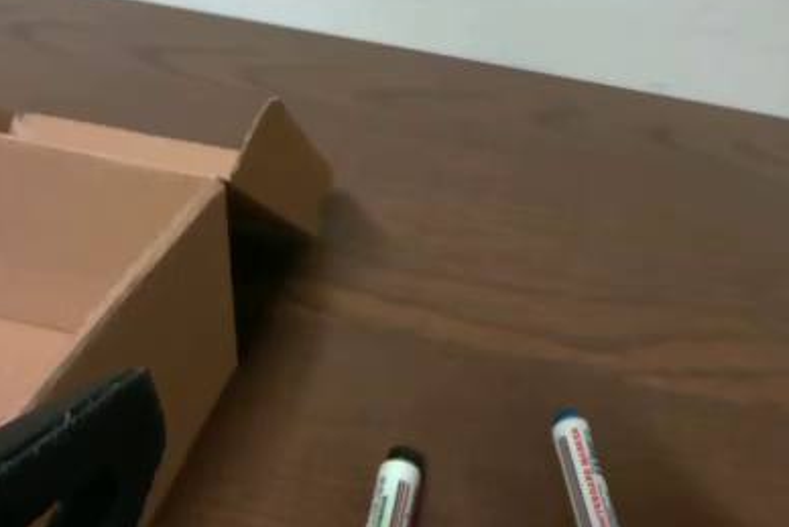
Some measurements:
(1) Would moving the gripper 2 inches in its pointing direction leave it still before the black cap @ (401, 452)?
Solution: Yes.
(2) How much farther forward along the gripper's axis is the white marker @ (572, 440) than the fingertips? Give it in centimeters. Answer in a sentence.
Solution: In the gripper's forward direction, the gap from the tips to the white marker @ (572, 440) measures 12.5 centimeters.
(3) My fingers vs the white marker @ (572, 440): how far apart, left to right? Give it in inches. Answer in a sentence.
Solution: Seen from the wrist camera, the white marker @ (572, 440) is offset from the fingertips by 1.5 inches to the right.
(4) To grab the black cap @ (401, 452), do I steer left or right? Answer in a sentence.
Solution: The side of the gripper that the black cap @ (401, 452) is on is the left.
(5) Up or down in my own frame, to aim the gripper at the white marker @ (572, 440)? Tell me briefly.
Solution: Move the gripper down.
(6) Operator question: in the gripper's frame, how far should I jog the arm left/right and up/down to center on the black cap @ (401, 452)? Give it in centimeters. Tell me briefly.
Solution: You'd move 3.0 centimeters to the left and 14.0 centimeters down.
